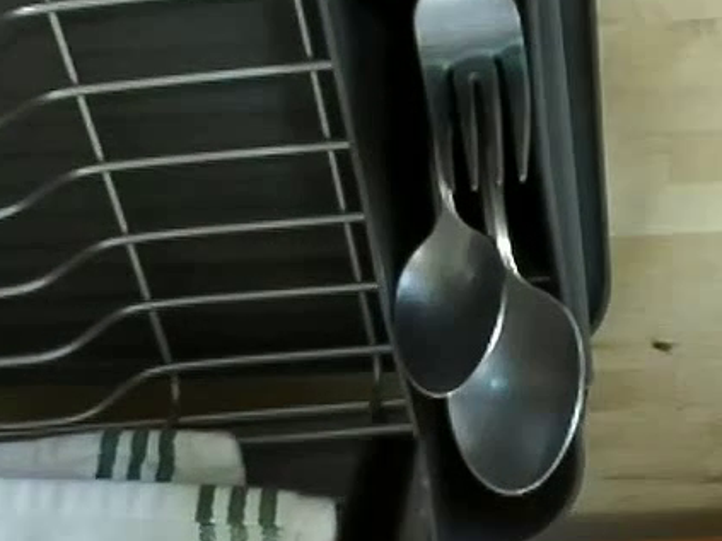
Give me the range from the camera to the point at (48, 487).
0.471 meters.

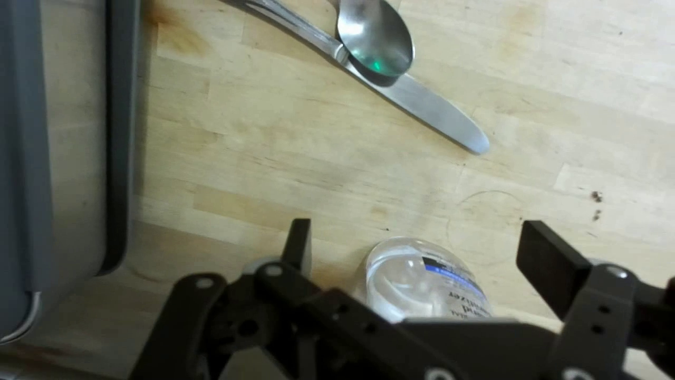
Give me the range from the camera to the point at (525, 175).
0.307 meters.

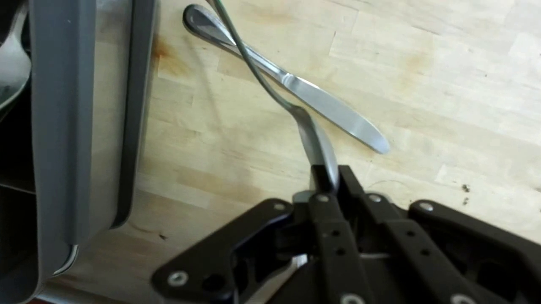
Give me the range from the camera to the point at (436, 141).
0.330 meters.

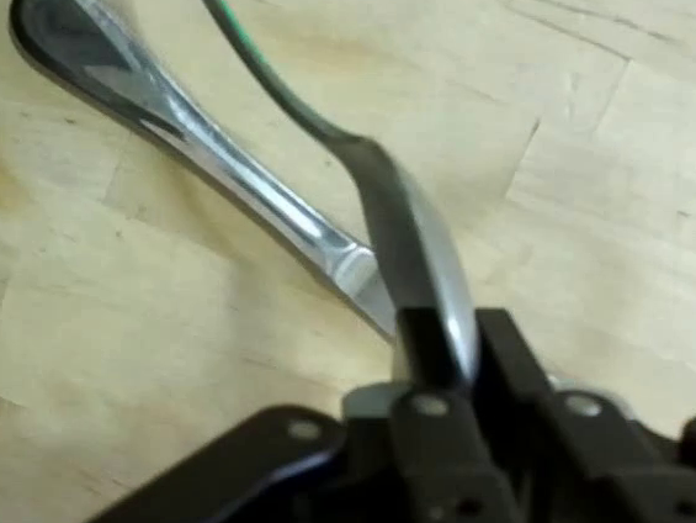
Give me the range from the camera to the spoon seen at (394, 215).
0.165 meters.

